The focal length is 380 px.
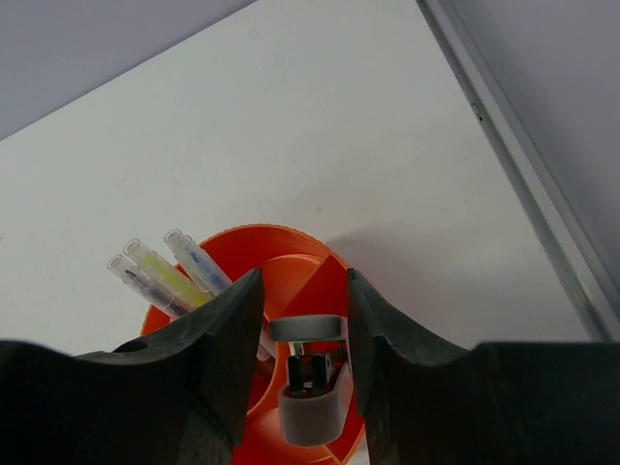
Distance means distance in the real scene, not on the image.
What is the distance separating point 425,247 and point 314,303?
121mm

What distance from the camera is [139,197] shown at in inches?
15.46

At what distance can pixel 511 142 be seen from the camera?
295 millimetres

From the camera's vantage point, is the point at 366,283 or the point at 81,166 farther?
the point at 81,166

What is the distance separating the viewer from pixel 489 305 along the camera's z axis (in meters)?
0.260

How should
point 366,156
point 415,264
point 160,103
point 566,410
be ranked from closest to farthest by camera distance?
point 566,410 < point 415,264 < point 366,156 < point 160,103

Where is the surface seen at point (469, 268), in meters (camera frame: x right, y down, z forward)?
(0.107, 0.028, 0.270)

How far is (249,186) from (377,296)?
10.24 inches

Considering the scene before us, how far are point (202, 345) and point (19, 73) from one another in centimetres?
52.1

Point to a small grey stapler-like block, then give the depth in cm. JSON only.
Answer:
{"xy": [310, 408], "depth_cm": 13.3}

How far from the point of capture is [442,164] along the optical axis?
29.9 centimetres

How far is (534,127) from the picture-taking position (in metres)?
0.301

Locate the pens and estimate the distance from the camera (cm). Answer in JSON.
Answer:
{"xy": [170, 276], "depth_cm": 16.8}

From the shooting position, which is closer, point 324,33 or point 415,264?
point 415,264

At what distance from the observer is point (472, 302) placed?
0.264 metres

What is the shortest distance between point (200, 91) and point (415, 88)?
22.8cm

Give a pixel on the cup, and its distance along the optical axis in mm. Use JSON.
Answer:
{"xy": [254, 233], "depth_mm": 237}

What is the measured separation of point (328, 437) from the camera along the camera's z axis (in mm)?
131

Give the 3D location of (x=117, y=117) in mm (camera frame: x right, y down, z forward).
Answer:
(-234, -131, 440)

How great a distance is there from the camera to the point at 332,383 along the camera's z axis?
14.5cm
